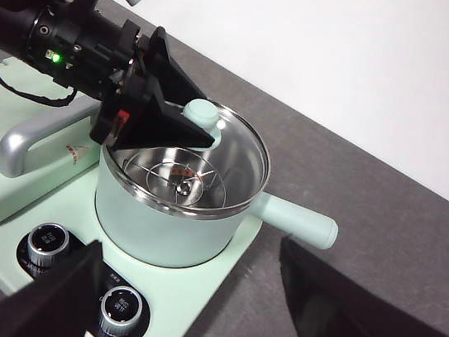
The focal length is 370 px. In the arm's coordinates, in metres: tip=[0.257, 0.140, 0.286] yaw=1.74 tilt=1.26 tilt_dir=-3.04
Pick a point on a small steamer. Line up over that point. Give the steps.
Small steamer: pixel (168, 221)
Spot straight below the gripper: below the picture
Error right in the picture: about 0.008 m
Error up in the picture: about 0.125 m
Picture right, in the arm's axes = (cos(yaw), sin(yaw)) = (cos(1.74), sin(1.74)) = (-0.168, 0.986)
Picture up, in the arm's axes = (-sin(yaw), cos(yaw)) = (-0.986, -0.168)
Move = error right * picture right + error up * picture up = 0.008 * (-0.168, 0.986) + 0.125 * (-0.986, -0.168) = (-0.125, -0.013) m
Target = tip + move = (0.257, 0.140) + (-0.125, -0.013) = (0.132, 0.127) m
Distance to move = sqrt((-0.125)^2 + (-0.013)^2) = 0.126 m
Lined up before the move (within 0.02 m)? 0.126 >= 0.02, so no
